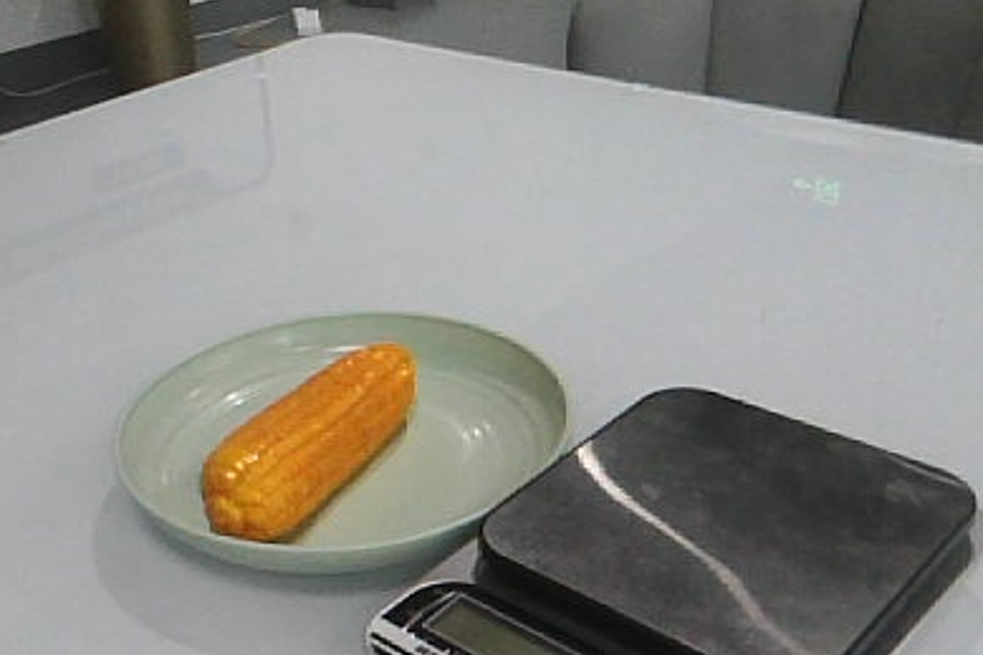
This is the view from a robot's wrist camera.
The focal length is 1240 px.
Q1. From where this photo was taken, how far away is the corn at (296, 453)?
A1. Around 497 millimeters.

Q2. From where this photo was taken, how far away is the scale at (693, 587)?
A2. Around 417 millimeters.

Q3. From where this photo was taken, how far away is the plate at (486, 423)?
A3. Around 571 millimeters.

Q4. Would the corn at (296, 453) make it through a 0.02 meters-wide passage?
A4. No.

